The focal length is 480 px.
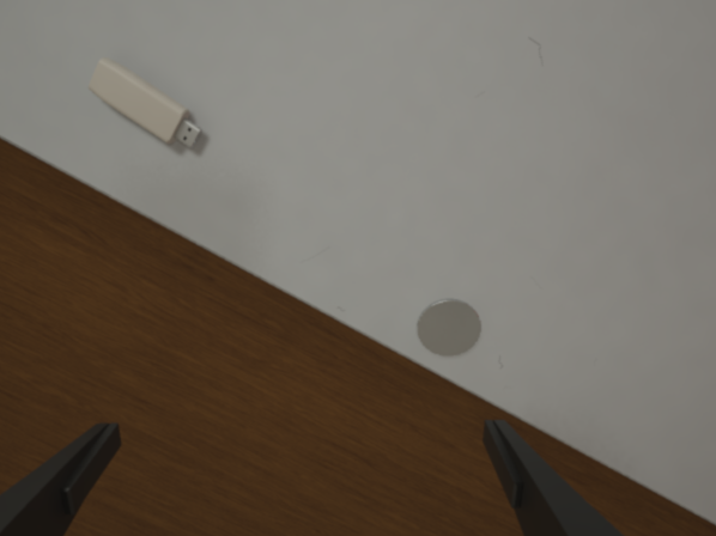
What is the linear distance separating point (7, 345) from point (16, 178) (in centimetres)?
38.8

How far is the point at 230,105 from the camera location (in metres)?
0.167

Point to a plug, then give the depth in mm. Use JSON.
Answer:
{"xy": [143, 103], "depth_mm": 162}

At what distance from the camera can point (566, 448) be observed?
1.051 m

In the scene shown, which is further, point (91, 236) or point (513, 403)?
point (91, 236)

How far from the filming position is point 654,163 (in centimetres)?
16.5

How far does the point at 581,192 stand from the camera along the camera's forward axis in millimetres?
170

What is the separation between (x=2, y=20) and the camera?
0.162 m

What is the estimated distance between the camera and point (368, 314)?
0.637ft

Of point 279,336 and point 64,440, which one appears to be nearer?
point 279,336

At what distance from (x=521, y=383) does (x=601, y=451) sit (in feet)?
0.171

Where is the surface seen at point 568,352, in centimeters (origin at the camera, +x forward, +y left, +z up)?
(19.5, -8.6, -3.5)

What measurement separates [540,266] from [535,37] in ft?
0.264

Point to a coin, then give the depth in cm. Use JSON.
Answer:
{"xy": [449, 327], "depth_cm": 19.2}

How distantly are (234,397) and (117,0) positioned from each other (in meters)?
0.999

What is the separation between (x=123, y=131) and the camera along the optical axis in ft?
0.568

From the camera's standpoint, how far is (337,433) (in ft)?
3.541

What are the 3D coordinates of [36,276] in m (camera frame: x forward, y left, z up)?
(0.981, 0.661, -0.018)

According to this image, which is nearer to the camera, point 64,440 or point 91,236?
point 91,236
